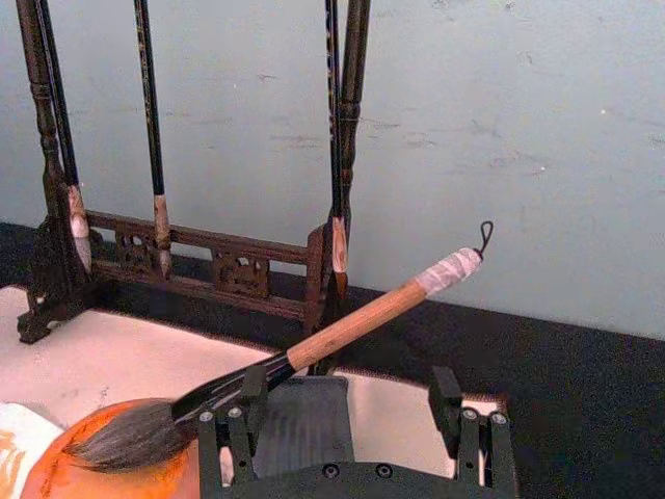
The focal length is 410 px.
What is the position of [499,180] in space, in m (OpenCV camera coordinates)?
(0.163, -0.067, 0.394)

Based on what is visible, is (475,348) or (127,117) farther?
(127,117)

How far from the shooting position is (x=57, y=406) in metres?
0.287

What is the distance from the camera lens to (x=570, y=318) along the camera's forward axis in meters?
0.423

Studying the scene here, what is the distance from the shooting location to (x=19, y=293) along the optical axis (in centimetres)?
42.0

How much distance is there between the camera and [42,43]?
0.958 ft

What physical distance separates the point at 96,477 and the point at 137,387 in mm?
93

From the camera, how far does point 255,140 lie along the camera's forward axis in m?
0.452

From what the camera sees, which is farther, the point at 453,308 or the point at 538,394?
the point at 453,308

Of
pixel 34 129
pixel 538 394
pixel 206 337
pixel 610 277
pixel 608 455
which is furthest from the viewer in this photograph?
pixel 34 129

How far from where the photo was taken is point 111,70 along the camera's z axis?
47.1 cm

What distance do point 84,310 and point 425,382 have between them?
1.063ft

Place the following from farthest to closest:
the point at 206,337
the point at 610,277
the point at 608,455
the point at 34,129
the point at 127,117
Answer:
1. the point at 34,129
2. the point at 127,117
3. the point at 610,277
4. the point at 206,337
5. the point at 608,455

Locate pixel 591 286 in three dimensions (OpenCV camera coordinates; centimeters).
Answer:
(26.1, 3.6, 40.4)

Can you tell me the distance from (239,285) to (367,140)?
19.9 cm

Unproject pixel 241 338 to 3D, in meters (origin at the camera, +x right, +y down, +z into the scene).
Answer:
(-0.079, 0.079, 0.366)

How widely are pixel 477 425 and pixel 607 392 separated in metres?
0.260

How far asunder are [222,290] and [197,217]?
21.2 centimetres

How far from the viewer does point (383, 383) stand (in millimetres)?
322

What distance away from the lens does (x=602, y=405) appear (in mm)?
308

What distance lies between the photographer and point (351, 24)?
0.232 meters

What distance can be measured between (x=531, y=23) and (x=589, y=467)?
0.339 metres

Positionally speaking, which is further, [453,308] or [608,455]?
[453,308]
